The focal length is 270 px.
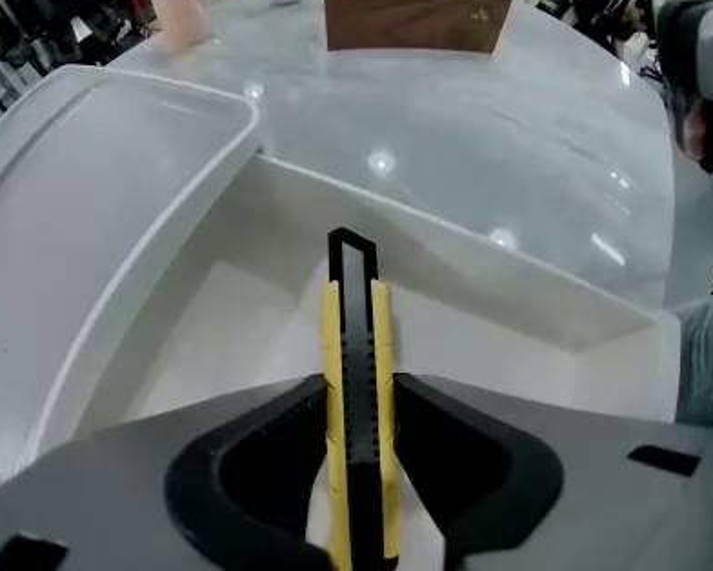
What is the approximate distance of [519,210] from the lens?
0.174 metres

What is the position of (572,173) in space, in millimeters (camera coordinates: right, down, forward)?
(183, -87, 183)

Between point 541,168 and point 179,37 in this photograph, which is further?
point 179,37

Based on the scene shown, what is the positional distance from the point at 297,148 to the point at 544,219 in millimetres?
193

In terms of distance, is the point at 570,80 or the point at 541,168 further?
the point at 570,80

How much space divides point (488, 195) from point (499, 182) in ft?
0.055

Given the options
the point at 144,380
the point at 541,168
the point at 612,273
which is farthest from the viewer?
the point at 541,168

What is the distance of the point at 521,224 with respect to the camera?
171 millimetres

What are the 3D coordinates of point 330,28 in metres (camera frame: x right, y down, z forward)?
(-0.027, -0.254, 0.201)

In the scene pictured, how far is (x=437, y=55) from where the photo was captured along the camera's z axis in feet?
0.750

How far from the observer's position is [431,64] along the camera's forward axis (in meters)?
0.223

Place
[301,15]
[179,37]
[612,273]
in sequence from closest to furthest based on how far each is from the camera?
[612,273] → [179,37] → [301,15]

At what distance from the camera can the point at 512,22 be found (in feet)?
0.891

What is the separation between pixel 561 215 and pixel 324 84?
9.13 inches

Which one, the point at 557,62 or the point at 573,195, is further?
the point at 557,62

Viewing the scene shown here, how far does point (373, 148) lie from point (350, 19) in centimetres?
15.7

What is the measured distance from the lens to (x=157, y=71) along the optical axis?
22.8 centimetres

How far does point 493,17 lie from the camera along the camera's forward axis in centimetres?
19.1

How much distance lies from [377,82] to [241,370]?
25.6 cm

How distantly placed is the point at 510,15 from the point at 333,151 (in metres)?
0.440

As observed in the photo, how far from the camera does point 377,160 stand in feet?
0.609

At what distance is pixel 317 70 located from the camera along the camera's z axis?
21.8cm

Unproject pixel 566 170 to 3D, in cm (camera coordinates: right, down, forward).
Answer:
(17.8, -9.1, 18.4)
